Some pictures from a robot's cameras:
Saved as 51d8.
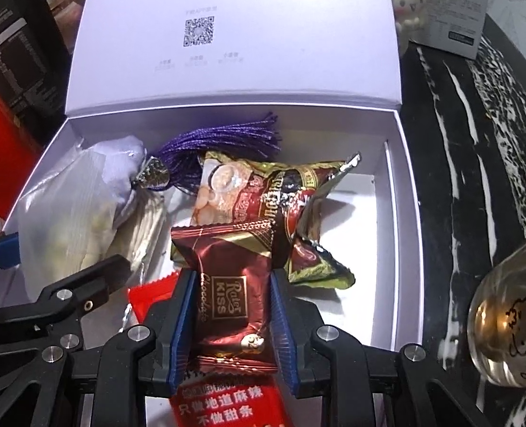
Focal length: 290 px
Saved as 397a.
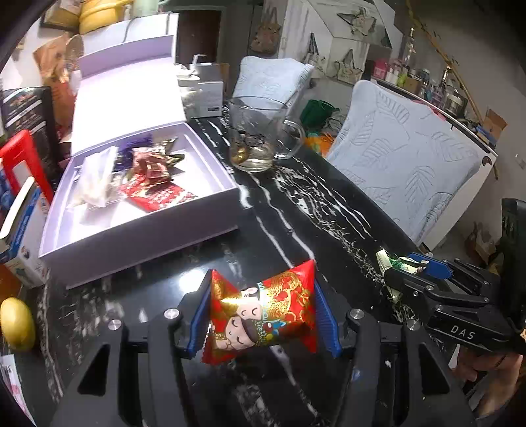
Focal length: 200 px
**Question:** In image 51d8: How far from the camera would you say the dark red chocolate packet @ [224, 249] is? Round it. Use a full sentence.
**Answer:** The dark red chocolate packet @ [224, 249] is at a depth of 5 inches.

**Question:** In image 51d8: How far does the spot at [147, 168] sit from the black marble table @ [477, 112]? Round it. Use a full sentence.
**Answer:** As the crow flies, the black marble table @ [477, 112] to the spot at [147, 168] is 11 inches.

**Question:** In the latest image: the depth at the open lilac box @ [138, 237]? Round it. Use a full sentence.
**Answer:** Relative to the camera, the open lilac box @ [138, 237] sits at a depth of 6 inches.

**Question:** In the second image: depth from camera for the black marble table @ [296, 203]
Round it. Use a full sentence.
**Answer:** Along the camera's viewing axis, the black marble table @ [296, 203] is 11 inches out.

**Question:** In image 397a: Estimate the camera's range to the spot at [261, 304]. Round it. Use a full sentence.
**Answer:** Measured from the camera, the spot at [261, 304] is 4 inches away.

